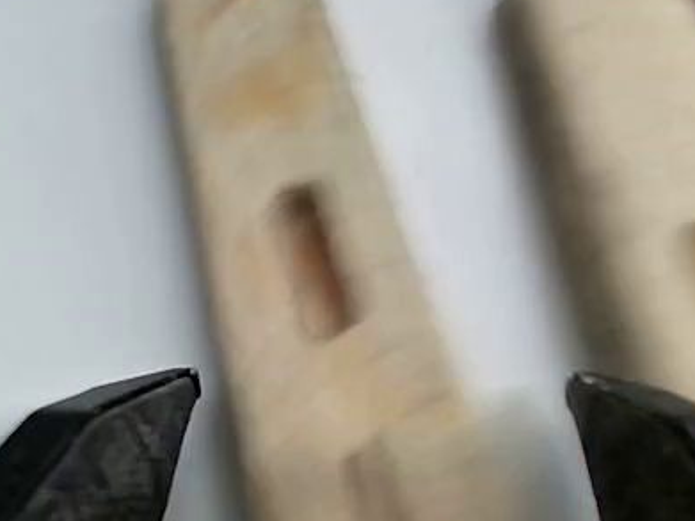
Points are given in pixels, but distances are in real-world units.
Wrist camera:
What's the straight distance from pixel 272,310 over to pixel 688,194? A rough figure will do.
Answer: About 8 cm.
Compare pixel 688,194 with pixel 466,488: which one is closer to the camera?
Answer: Pixel 466,488.
distance from pixel 299,148 to pixel 651,166? A rough figure will do.
Answer: About 7 cm.
camera to pixel 665,127 distance pls
A rough figure will do.
Answer: About 12 cm.
From this vantage point, how far off is pixel 299,148? A rough figure will do.
Answer: About 11 cm.
Length of the straight line joining pixel 215,102 and pixel 665,127? A rough figure will do.
Answer: About 10 cm.
